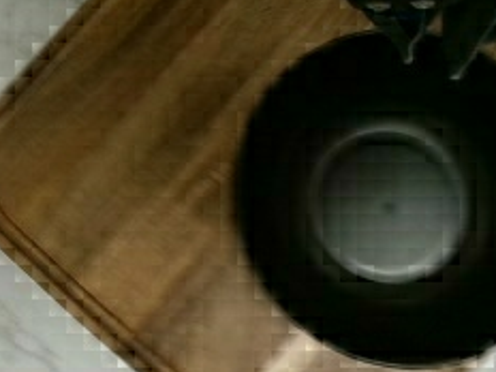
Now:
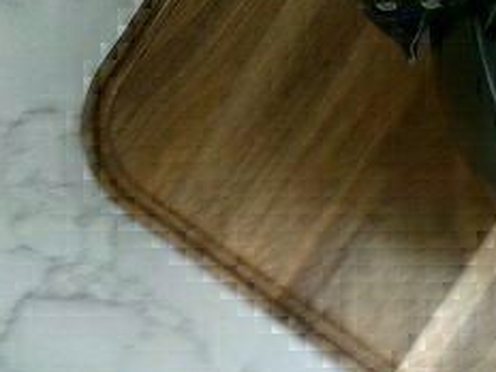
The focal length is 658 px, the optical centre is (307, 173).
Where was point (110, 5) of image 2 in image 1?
[12, 51]
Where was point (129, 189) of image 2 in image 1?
[2, 222]
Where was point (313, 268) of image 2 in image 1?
[161, 313]
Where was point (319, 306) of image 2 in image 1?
[162, 350]
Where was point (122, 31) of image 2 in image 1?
[20, 70]
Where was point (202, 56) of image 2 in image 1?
[85, 108]
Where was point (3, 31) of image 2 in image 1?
out of view
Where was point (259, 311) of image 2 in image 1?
[112, 346]
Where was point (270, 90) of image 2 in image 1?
[144, 146]
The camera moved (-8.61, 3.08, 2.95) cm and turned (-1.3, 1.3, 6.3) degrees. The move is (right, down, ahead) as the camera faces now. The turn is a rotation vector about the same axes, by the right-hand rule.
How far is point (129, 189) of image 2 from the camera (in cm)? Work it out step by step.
In image 1: (2, 222)
Lens distortion: small
Without the rotation = (2, 222) rotated by (1.3, -1.3, -6.3) degrees = (-9, 242)
Parallax in x = -9 - 129 = -138 px
Pixels from centre = -9 - 307 = -316 px
Depth = (focal length * move right - pixels from centre * move ahead) / parallax = (658 * (-8.61) - (-316) * 2.95) / (-138) = (-5665.38 - (-932.2)) / (-138) = -4733.18 / (-138) = 34.3 cm
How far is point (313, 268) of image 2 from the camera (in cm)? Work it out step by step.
In image 1: (161, 313)
Lens distortion: small
Without the rotation = (161, 313) rotated by (1.3, -1.3, -6.3) degrees = (162, 314)
Parallax in x = 162 - 313 = -151 px
Pixels from centre = 162 - 307 = -145 px
Depth = (focal length * move right - pixels from centre * move ahead) / parallax = (658 * (-8.61) - (-145) * 2.95) / (-151) = (-5665.38 - (-427.75)) / (-151) = -5237.63 / (-151) = 34.7 cm
